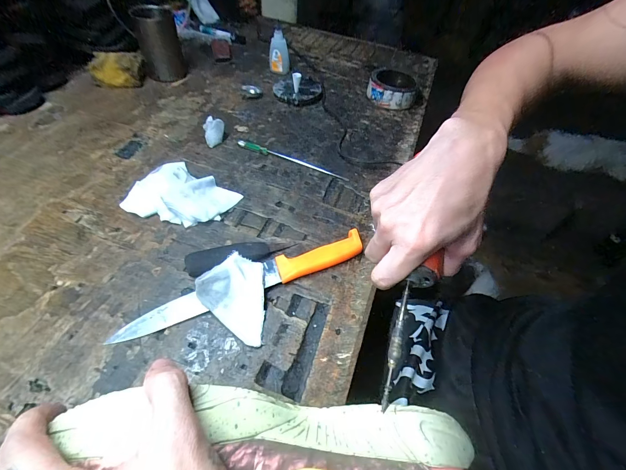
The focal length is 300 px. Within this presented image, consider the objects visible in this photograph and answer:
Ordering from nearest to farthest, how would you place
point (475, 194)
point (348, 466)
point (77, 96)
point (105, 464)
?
point (105, 464) < point (348, 466) < point (475, 194) < point (77, 96)

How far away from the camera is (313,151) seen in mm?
517

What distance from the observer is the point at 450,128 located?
0.233 m

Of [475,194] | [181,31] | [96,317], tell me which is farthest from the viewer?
[181,31]

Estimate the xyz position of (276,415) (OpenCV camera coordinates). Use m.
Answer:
(-0.023, 0.115, 0.190)

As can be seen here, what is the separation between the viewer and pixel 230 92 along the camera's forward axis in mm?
616

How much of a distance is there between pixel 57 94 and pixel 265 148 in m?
0.429

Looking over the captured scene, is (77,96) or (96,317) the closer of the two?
(96,317)

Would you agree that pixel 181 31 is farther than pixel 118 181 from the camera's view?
Yes

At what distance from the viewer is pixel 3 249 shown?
35.0 cm

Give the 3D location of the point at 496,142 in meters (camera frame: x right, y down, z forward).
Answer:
(0.138, -0.070, 0.224)

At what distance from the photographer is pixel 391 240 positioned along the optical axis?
0.754ft

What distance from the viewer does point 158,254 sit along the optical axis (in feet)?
1.196

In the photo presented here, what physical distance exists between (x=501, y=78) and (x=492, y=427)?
340 millimetres

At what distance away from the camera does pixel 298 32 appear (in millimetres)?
863

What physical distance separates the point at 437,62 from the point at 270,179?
65.6 cm

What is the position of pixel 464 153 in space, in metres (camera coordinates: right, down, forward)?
(0.112, -0.060, 0.220)

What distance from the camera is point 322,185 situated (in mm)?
463

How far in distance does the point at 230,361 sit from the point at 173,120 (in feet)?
1.485

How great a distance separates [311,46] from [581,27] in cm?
68.0

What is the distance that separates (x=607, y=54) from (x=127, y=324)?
1.677ft

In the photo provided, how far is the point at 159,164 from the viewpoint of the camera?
1.502 feet

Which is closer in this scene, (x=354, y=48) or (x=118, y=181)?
(x=118, y=181)
